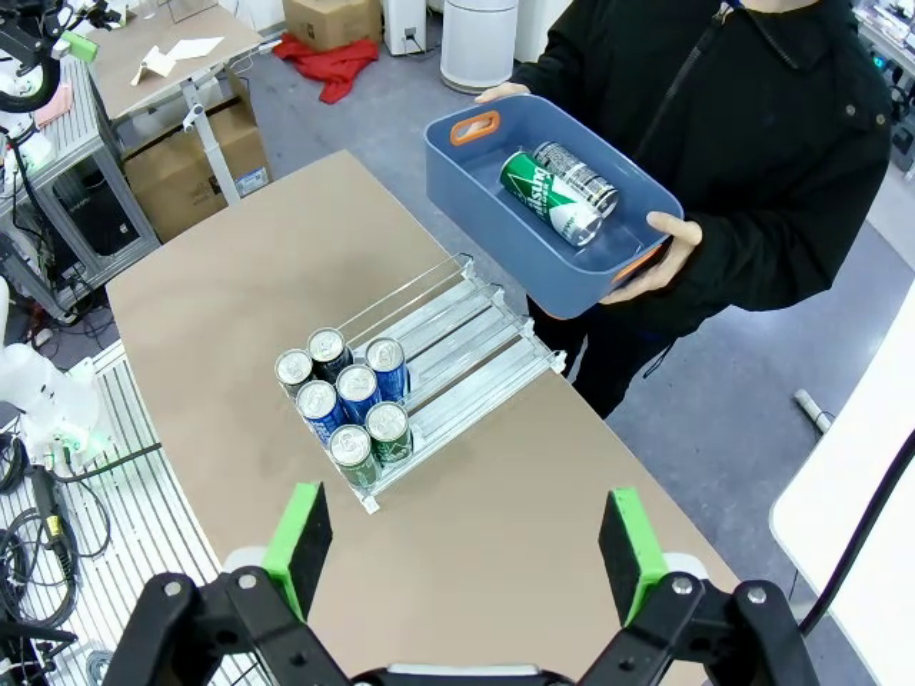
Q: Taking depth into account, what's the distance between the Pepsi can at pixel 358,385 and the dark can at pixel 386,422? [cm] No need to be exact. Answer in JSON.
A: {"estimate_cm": 6}
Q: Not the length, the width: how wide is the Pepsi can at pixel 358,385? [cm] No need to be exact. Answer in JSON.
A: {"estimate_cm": 5}
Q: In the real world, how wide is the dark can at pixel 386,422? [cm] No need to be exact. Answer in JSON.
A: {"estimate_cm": 5}
